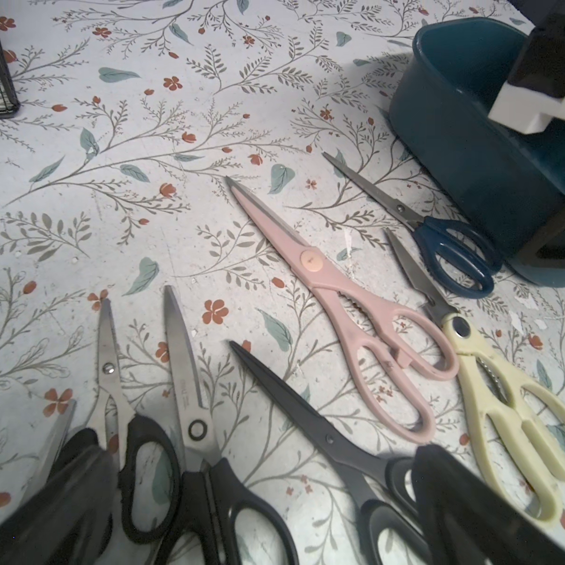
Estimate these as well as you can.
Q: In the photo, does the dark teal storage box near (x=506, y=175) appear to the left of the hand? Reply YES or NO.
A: NO
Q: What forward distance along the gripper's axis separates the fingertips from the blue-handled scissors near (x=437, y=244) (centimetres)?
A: 17.6 centimetres
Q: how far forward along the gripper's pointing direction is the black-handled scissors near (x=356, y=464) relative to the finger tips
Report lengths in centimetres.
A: 5.2 centimetres
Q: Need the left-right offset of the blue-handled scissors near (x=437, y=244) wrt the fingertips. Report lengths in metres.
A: 0.142 metres right
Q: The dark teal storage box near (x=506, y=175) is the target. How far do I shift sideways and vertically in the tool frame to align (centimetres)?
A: 18.4 centimetres right, 4.8 centimetres up
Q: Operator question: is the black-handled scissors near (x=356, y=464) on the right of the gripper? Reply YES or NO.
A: YES
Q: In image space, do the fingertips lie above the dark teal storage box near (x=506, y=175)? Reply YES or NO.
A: NO
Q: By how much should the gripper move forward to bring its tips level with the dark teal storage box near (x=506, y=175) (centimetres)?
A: 18.2 centimetres
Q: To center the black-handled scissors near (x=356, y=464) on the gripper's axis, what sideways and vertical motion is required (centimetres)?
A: 5.3 centimetres right, 7.6 centimetres down
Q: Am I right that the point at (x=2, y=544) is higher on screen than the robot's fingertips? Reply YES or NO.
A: NO
